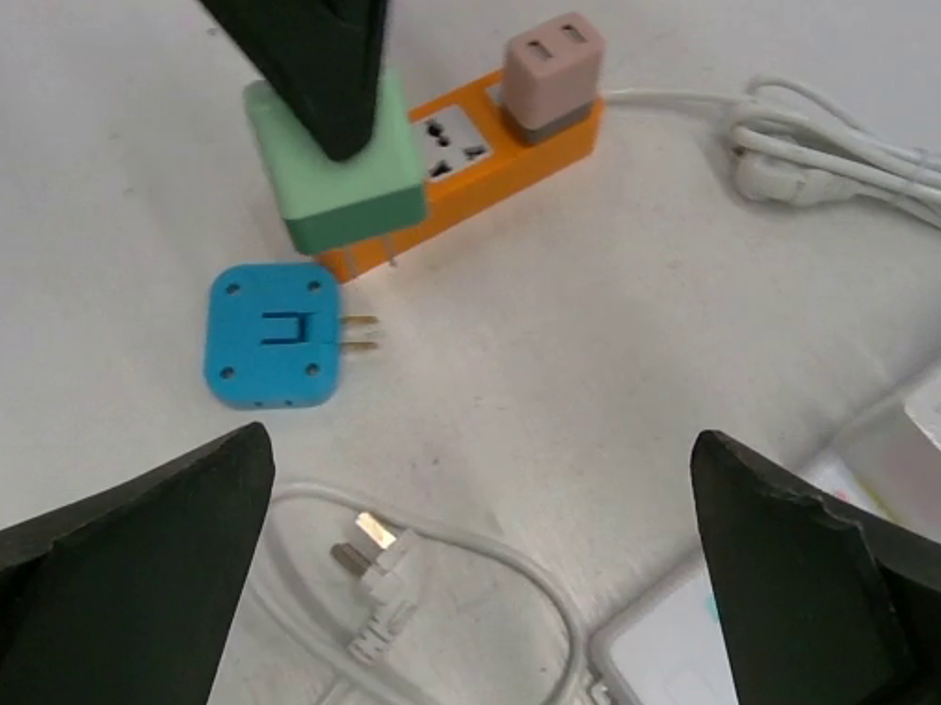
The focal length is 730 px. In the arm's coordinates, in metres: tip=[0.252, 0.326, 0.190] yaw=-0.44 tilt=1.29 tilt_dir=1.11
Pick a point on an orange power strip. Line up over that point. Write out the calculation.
Orange power strip: pixel (519, 164)
Going straight down, the gripper lands at: (466, 562)
Offset right in the image ≈ 0.019 m
Offset up in the image ≈ 0.181 m
Image right, in the arm's axes = (cos(yaw), sin(yaw)) = (cos(-0.44), sin(-0.44)) = (0.905, -0.426)
Image up, in the arm's axes = (-sin(yaw), cos(yaw)) = (0.426, 0.905)
Move = offset right × image right + offset up × image up = 0.019 × (0.905, -0.426) + 0.181 × (0.426, 0.905) = (0.094, 0.156) m
Target = tip + move = (0.252, 0.326) + (0.094, 0.156) = (0.346, 0.482) m
Length of the move = √(0.094² + 0.156²) = 0.182 m
Already lined up (within 0.02 m)? 0.182 ≥ 0.02, so no
